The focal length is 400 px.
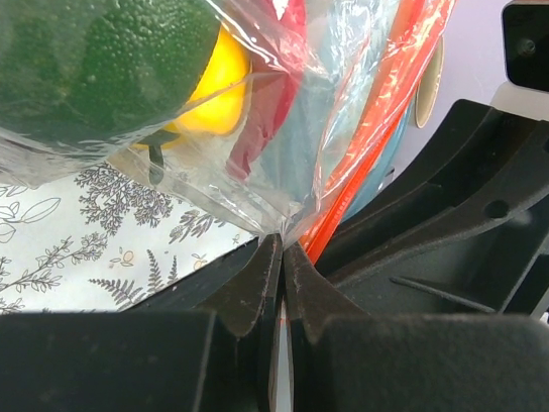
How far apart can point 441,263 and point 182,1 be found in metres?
0.13

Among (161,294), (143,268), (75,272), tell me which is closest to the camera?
(75,272)

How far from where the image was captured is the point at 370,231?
0.17 metres

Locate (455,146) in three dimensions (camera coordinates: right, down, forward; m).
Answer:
(0.081, -0.026, 0.173)

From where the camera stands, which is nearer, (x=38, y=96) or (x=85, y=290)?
(x=38, y=96)

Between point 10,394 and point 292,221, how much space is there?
118 millimetres

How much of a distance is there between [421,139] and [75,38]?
72.0 cm

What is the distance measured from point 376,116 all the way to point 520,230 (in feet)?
0.24

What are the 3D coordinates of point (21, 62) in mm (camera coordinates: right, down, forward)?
(-42, -24, 65)

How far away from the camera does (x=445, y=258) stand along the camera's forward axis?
15.4cm

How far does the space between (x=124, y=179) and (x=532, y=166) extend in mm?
208

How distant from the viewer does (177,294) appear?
12.24 inches

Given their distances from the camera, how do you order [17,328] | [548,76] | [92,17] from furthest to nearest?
[548,76]
[92,17]
[17,328]

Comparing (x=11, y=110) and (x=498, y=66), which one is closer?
(x=11, y=110)

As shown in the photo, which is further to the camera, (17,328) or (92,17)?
(92,17)

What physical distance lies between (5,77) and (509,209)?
0.15 m

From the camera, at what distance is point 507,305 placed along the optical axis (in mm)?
162

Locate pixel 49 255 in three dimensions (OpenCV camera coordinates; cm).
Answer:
(-11.7, 2.6, 20.9)

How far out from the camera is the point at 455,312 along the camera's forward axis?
16.2cm

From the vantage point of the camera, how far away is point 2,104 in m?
0.07

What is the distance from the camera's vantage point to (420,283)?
5.94 inches

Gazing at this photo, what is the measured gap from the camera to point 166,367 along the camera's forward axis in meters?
0.03

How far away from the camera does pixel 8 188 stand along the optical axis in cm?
18.3
